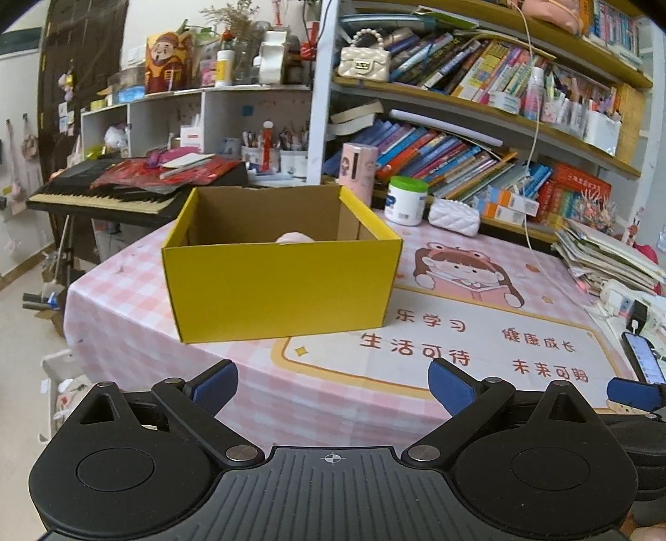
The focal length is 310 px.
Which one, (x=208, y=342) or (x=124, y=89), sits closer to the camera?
(x=208, y=342)

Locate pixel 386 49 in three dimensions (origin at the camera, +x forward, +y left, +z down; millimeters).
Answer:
(628, -134, -620)

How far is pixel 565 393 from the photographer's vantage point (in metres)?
0.07

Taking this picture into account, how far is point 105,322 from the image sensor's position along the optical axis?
0.36m

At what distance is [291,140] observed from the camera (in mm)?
953

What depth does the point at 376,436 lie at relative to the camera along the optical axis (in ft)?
0.98

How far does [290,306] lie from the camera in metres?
0.32

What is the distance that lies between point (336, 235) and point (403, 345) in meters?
0.24

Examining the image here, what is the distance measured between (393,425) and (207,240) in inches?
15.10

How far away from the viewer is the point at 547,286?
1.774ft

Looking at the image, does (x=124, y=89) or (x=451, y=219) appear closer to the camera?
(x=451, y=219)

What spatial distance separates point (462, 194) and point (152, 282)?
30.77 inches

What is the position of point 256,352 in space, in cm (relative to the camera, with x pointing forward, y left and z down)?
(32.2, 8.4, 7.0)

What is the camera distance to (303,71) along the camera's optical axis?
748 mm

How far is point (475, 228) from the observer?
0.68 metres

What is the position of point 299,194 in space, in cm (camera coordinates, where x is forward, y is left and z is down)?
(47.0, 5.6, -14.4)

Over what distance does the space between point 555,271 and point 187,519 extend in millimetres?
806

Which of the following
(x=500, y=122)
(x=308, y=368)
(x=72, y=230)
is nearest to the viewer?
(x=308, y=368)

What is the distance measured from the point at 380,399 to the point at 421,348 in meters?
0.10

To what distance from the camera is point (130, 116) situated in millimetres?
882

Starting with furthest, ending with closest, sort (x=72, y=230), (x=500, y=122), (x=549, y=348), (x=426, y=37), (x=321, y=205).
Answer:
(x=72, y=230) > (x=500, y=122) > (x=426, y=37) > (x=321, y=205) > (x=549, y=348)

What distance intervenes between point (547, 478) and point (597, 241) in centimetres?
71.2
